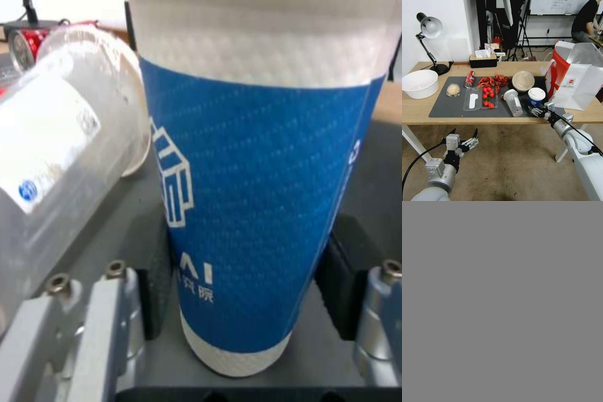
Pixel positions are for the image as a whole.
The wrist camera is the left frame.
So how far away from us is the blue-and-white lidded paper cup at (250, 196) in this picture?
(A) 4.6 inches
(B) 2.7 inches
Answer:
(B) 2.7 inches
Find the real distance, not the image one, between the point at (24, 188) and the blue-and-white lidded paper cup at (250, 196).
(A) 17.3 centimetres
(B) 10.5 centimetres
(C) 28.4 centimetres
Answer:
(B) 10.5 centimetres
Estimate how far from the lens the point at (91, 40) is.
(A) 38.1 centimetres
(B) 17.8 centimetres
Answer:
(B) 17.8 centimetres
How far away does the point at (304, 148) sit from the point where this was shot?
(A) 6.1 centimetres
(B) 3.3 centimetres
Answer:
(A) 6.1 centimetres
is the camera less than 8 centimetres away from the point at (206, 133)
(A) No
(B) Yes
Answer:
(B) Yes
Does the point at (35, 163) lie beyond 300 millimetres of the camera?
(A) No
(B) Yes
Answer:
(A) No
